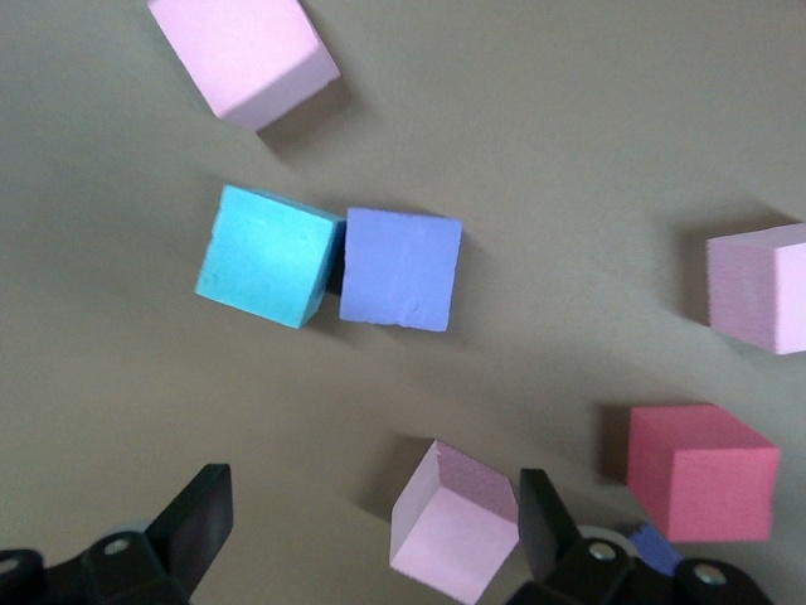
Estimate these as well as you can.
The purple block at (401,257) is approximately 5.8 cm in width.
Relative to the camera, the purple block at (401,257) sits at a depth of 25.7 cm.
